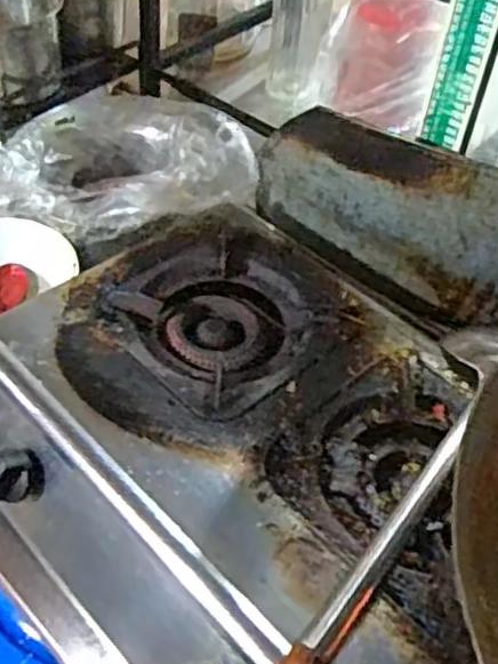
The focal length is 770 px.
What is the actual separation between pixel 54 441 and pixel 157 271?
0.665 feet

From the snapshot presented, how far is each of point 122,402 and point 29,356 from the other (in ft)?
0.30

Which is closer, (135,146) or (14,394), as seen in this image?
(14,394)

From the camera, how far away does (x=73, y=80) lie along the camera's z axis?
2.759 ft

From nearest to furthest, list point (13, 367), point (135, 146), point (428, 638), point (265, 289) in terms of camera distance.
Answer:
point (428, 638), point (13, 367), point (265, 289), point (135, 146)

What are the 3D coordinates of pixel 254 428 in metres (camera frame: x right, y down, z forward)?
(0.003, 0.072, 0.596)

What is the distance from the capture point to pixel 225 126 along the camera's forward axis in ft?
2.78

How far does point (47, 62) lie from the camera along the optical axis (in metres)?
0.80

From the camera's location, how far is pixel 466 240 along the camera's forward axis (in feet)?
2.34

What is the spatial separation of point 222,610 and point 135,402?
0.17 meters

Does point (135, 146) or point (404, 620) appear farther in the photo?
point (135, 146)

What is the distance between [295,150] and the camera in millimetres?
772

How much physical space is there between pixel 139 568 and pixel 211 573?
0.06 meters

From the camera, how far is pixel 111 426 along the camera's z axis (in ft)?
1.92

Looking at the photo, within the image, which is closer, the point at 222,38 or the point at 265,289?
the point at 265,289

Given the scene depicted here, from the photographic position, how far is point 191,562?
522 millimetres

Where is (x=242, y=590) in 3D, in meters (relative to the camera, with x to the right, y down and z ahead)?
(-0.005, 0.166, 0.510)

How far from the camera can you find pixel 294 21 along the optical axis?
3.555 ft

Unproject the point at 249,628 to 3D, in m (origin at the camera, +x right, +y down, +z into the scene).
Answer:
(-0.001, 0.185, 0.497)

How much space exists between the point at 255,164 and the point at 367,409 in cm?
34.3

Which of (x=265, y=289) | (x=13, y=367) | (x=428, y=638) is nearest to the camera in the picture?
(x=428, y=638)

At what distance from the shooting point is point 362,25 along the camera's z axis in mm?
977

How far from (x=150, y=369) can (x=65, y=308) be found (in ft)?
0.32
